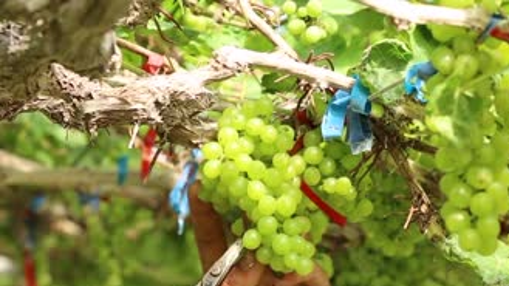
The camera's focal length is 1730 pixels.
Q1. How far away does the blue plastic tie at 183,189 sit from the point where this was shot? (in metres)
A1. 1.47 m

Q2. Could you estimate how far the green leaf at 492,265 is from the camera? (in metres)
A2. 1.31 m

